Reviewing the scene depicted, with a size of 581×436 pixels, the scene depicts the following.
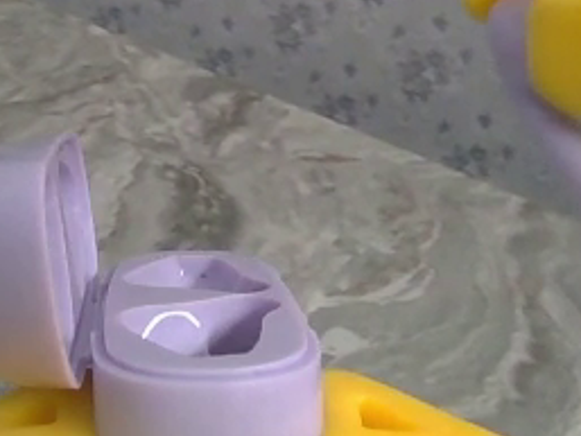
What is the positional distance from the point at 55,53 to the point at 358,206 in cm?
27.2

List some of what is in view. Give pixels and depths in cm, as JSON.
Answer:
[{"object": "lavender case", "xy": [204, 391], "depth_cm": 6.9}]

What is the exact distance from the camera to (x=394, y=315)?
0.536 metres

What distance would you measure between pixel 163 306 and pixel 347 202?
21.39 inches

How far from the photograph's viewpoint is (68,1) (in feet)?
2.742

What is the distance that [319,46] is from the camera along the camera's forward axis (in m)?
0.764

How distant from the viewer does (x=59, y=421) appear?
0.252 feet

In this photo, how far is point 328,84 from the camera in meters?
0.779

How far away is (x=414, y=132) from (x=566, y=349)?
269mm

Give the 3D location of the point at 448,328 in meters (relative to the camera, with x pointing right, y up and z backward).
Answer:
(0.089, -0.062, -0.540)

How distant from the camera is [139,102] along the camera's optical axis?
0.659 metres

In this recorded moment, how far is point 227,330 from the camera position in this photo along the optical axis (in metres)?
0.080

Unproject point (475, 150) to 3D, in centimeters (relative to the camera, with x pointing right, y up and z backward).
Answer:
(15.1, 5.8, -75.7)

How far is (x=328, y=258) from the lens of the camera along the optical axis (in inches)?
22.13
